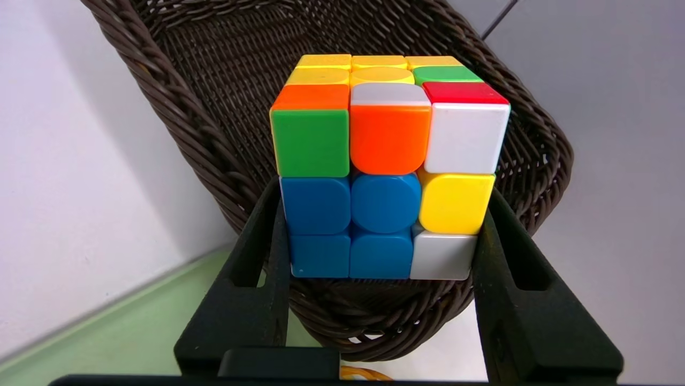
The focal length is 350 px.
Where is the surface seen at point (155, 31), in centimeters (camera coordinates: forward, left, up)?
(25.0, 13.7, 11.9)

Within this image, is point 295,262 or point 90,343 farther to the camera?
point 90,343

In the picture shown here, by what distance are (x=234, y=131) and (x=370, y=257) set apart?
17.2 cm

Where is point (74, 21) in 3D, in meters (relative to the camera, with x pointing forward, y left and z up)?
(0.248, 0.195, 0.126)

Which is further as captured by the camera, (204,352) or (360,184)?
(360,184)

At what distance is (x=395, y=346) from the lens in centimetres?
12.6

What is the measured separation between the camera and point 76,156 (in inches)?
8.23

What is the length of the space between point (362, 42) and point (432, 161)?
230 millimetres

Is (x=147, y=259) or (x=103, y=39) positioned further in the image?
(x=103, y=39)

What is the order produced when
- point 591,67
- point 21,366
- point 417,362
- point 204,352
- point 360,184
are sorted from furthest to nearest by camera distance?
point 417,362, point 591,67, point 21,366, point 360,184, point 204,352

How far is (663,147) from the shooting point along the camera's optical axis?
18.3 cm

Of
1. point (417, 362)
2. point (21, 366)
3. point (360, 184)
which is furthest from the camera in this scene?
point (417, 362)

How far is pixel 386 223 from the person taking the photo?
0.105m

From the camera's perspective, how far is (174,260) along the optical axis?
20.4 cm

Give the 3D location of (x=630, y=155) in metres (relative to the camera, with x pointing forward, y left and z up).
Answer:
(0.196, -0.162, 0.023)

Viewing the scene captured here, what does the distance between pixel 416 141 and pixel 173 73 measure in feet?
0.358

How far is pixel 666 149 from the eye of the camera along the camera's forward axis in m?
0.182

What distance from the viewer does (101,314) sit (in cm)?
18.0

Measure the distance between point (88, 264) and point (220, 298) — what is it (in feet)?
0.518

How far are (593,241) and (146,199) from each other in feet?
0.955

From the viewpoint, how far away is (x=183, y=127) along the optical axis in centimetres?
13.6

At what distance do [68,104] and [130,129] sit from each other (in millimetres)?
39

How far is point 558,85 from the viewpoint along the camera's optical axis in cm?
20.9
